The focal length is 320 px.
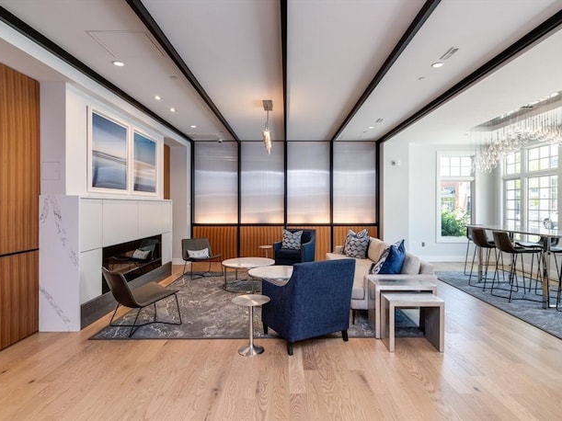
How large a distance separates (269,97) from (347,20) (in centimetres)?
213

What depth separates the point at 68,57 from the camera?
3.28 m

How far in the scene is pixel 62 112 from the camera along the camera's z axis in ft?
11.4

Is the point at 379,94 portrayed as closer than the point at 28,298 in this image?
No

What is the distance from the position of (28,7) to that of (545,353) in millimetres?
5275

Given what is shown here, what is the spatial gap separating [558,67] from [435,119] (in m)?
2.07

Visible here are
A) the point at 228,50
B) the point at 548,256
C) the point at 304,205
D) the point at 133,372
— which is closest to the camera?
the point at 133,372

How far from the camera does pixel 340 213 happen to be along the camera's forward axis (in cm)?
746

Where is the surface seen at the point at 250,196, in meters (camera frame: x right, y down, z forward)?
(-0.71, -0.33, 7.50)

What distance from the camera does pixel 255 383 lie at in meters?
2.41

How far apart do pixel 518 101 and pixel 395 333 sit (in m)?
3.56

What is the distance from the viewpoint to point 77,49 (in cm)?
320

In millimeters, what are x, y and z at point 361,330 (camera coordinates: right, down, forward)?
(868, 1286, 3422)

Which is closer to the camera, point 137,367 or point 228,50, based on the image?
point 137,367

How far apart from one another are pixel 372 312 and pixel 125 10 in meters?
3.62

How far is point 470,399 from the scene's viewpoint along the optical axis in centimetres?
221

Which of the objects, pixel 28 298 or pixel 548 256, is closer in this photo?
pixel 28 298

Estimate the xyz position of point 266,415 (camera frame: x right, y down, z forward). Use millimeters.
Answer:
(-94, 1316, 2047)

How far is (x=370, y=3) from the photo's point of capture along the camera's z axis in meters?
2.42

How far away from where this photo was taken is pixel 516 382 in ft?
7.90

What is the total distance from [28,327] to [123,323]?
885mm

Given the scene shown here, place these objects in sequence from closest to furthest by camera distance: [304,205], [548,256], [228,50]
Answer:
[228,50]
[548,256]
[304,205]

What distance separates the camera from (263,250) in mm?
7318
